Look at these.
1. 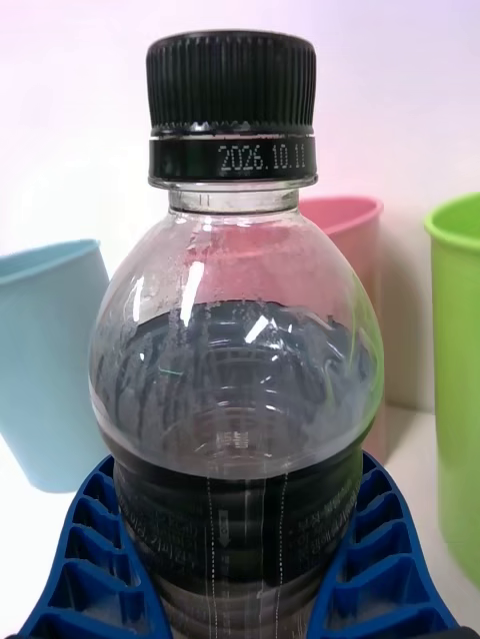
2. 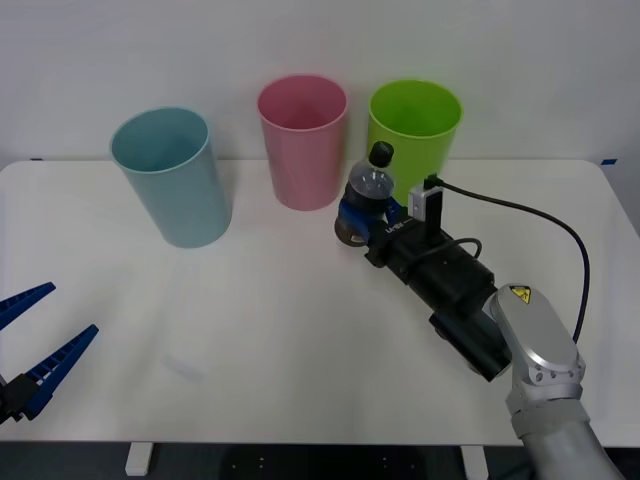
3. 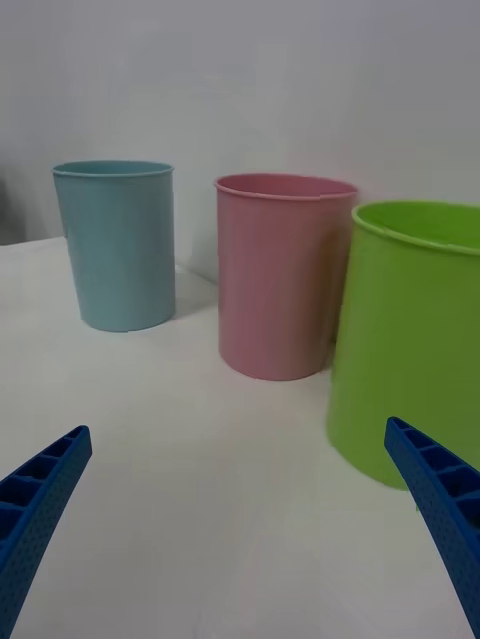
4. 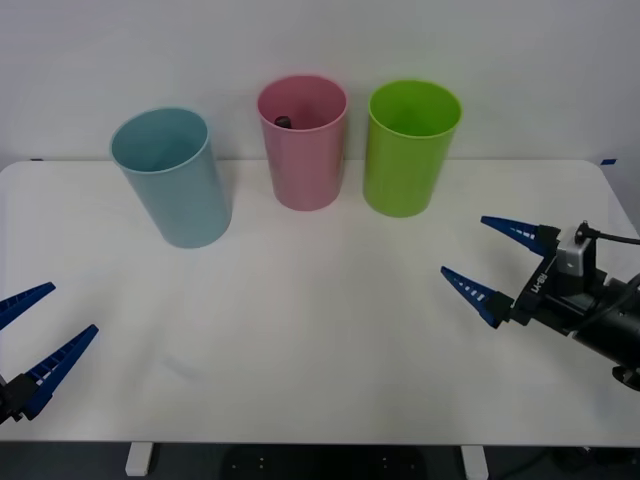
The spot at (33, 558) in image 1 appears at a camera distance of 13 in.
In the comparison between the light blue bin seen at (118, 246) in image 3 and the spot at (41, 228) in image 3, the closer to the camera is the light blue bin seen at (118, 246) in image 3.
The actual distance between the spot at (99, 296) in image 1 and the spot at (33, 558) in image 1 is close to 9 in.
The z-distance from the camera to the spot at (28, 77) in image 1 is 20 in.
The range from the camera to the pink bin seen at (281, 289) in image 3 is 17 in.
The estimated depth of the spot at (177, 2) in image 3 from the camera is 23 in.
